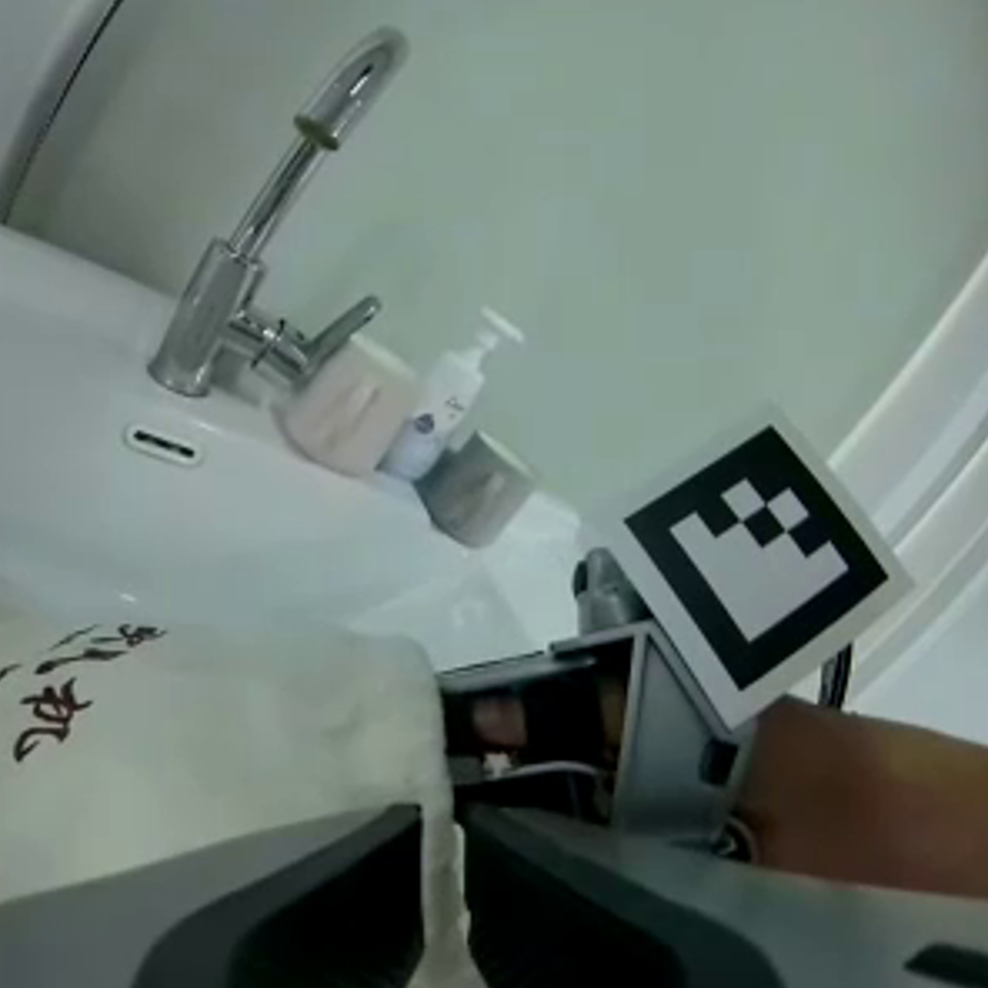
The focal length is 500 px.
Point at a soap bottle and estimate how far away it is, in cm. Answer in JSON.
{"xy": [455, 378], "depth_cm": 41.2}
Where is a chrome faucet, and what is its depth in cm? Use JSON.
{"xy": [218, 318], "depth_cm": 31.0}
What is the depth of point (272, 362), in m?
0.342
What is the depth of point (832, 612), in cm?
9.8
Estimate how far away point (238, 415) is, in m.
0.359
